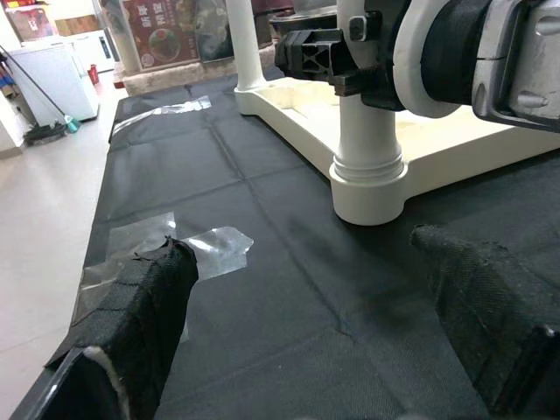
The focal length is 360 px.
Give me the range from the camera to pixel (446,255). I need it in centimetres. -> 8.6 centimetres
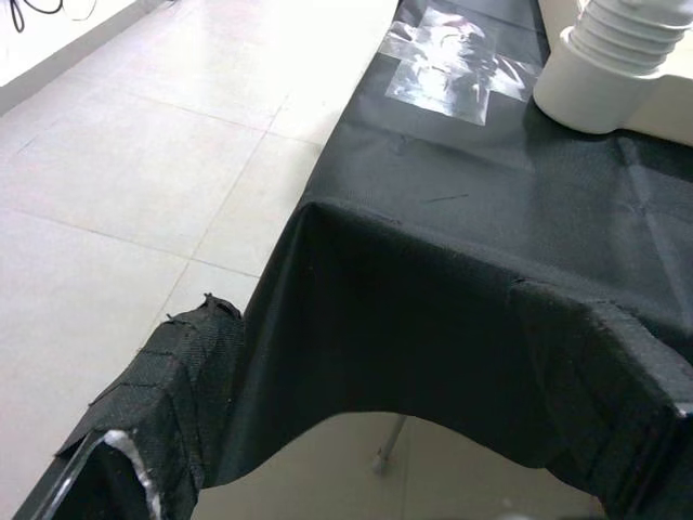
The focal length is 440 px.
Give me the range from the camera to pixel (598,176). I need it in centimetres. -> 28.5 centimetres
